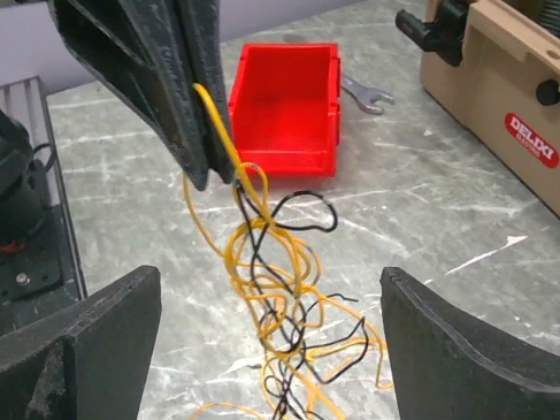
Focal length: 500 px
What's the forward offset of the red oval label seen at (537, 145) from the fingertips along the tool axis, in inches? Digits only.
Answer:
11.7
how far left-right is the red oval label seen at (537, 145) relative to the hand
I need it in inches. Digits only. Count left as positive.
Answer:
-10.1
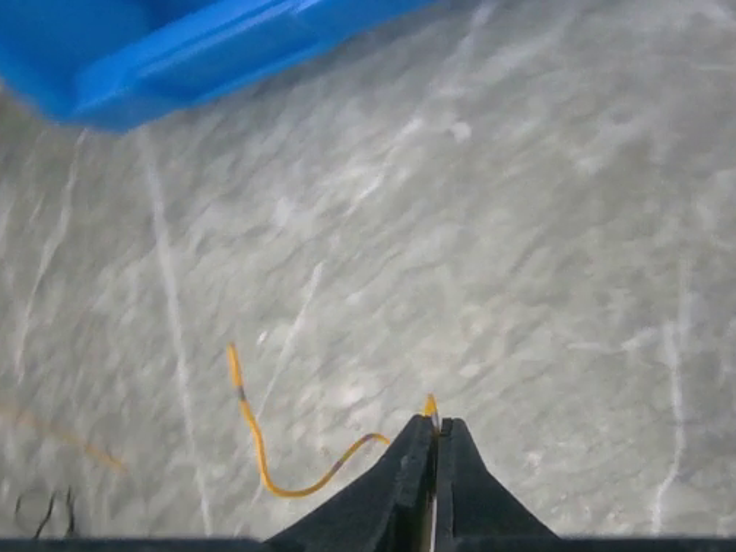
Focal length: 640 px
What's the forward offset of the blue bin seen at (114, 62) from the fingertips along the tool axis, in inches? Digits only.
Answer:
5.8
how far left-right is the blue bin seen at (114, 62) relative to the hand
I need it in inches. Digits only. Use signs: + is left.
Answer:
+4.8
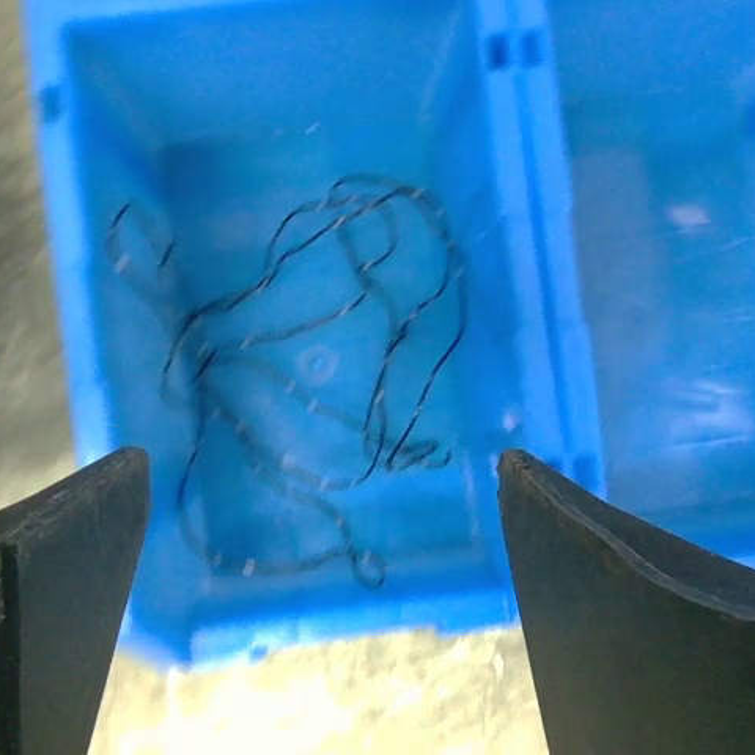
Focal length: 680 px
What's the forward offset of the blue two-compartment plastic bin seen at (707, 164) from the fingertips along the tool axis, in inches? Digits only.
Answer:
8.1
how far left-right is the blue two-compartment plastic bin seen at (707, 164) relative to the hand
I need it in inches. Digits only. Use signs: + is left.
Answer:
-7.0
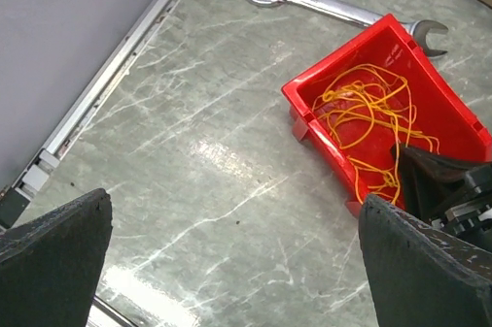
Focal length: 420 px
What's the forward offset of the red plastic bin seen at (383, 46) from the fingertips along the tool axis, in inches? Digits only.
Answer:
9.4
how far left-right is the red plastic bin seen at (383, 46) relative to the hand
I need it in inches. Digits only. Positive means left.
Answer:
-4.9
